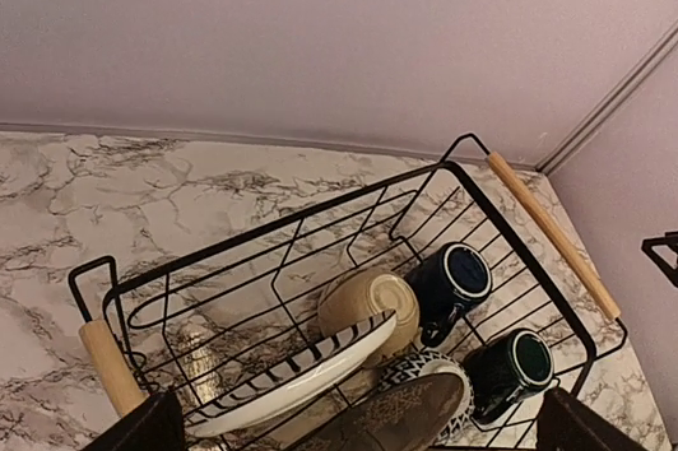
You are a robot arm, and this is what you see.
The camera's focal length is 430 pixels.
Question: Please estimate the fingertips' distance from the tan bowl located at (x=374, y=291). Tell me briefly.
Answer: That's about 13.7 inches.

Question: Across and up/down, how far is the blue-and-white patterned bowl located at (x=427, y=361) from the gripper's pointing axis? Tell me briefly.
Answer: It's 3.0 inches right and 10.0 inches down.

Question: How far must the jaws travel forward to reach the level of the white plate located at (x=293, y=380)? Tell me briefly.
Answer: Around 4.6 inches forward.

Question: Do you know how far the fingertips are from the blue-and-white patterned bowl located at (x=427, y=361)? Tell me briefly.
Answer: approx 14.7 inches

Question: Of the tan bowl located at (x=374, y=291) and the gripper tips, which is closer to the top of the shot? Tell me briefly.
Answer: The tan bowl located at (x=374, y=291) is closer to the top edge than the gripper tips.

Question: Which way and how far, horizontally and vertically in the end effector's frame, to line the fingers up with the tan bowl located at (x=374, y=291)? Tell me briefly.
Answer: Shift 0.7 inches right and 7.2 inches down.

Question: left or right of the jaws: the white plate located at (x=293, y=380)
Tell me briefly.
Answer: Looks like left.

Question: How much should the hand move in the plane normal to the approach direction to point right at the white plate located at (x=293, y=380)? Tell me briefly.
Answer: Move the gripper 1.5 inches left and 4.7 inches down.

